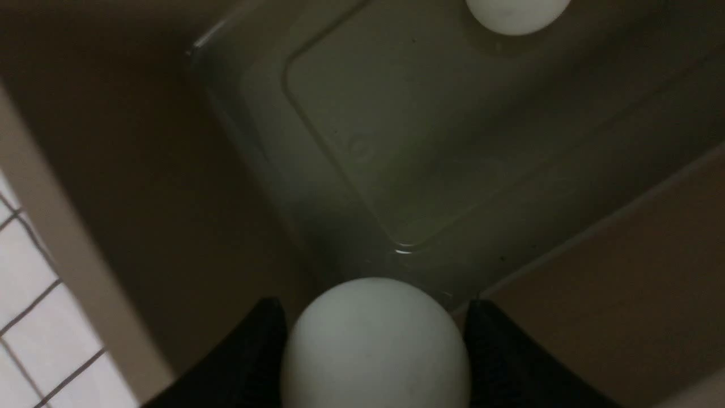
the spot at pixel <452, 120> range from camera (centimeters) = 22.5
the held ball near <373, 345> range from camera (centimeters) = 9.4
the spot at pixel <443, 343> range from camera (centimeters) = 9.8
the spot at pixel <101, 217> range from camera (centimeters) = 14.3
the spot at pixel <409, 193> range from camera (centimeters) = 22.8
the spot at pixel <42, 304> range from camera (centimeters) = 26.2
